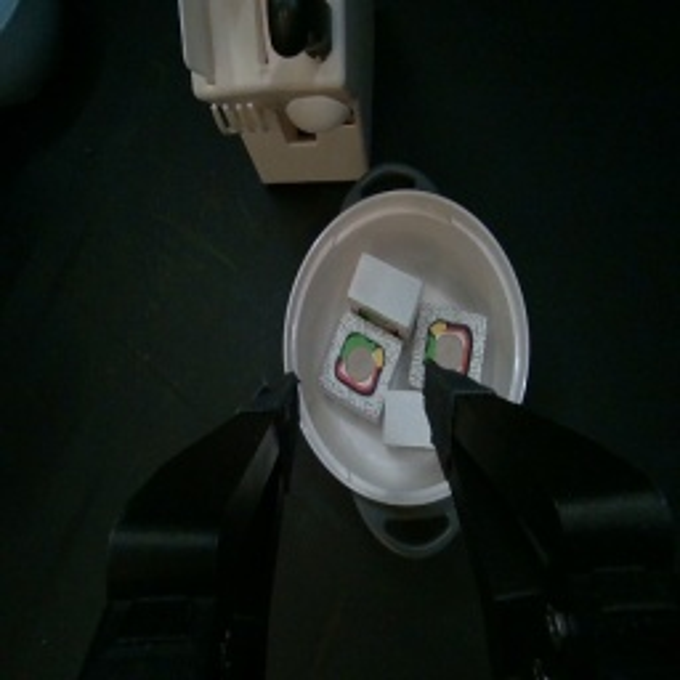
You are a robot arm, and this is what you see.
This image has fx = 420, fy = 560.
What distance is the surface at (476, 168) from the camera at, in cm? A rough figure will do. 29 centimetres
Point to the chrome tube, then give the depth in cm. chrome tube not visible
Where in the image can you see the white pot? (447, 266)
